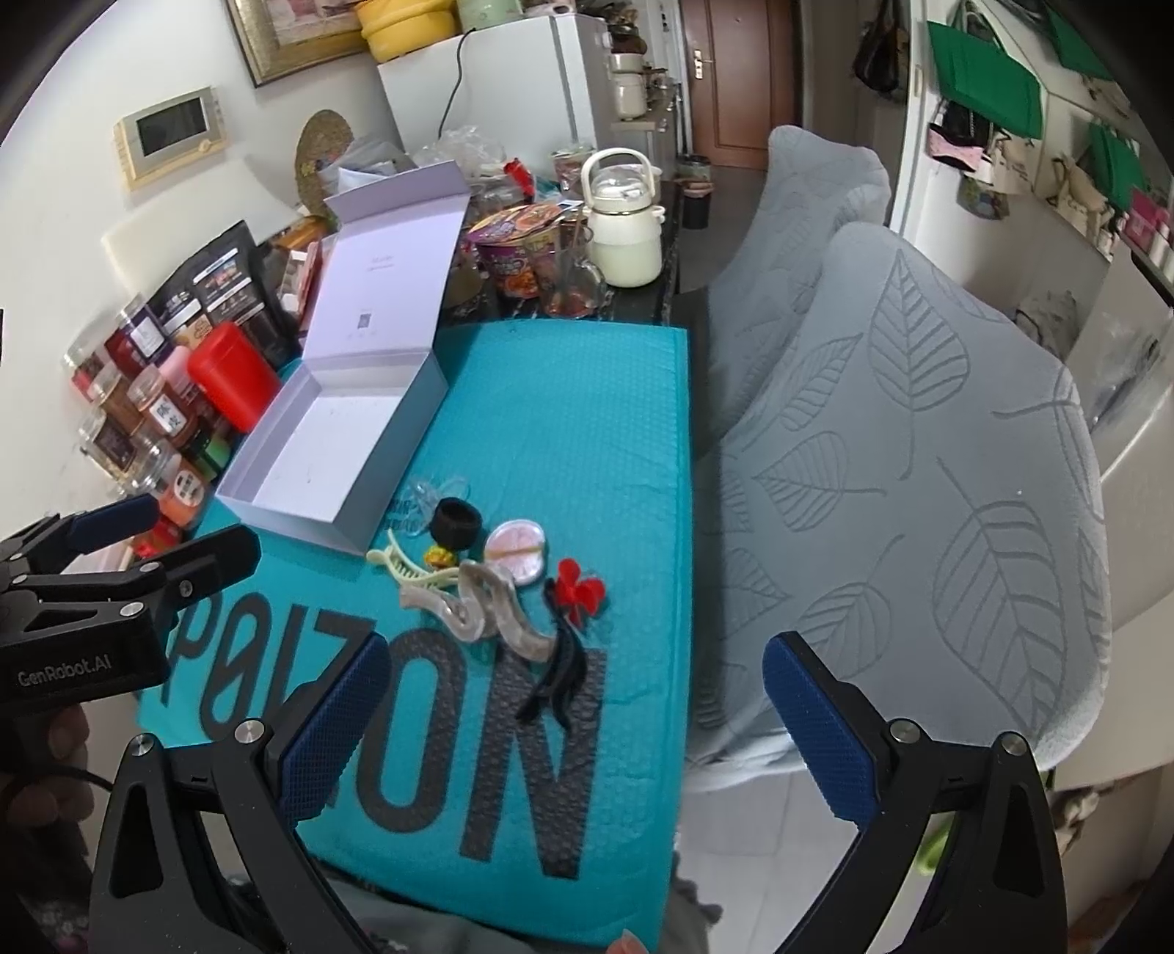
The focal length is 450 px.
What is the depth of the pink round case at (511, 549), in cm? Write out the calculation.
True size ~ 5.3 cm
Opposite edges: (485, 542), (545, 559)
Apparent size = sqrt((545 - 485)**2 + (559 - 542)**2) = 62 px
Depth = focal length * true size / apparent size = 450 * 5.3 / 62 = 38.5 cm
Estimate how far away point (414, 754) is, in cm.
28.9
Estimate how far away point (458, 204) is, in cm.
45.8
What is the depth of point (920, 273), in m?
0.258
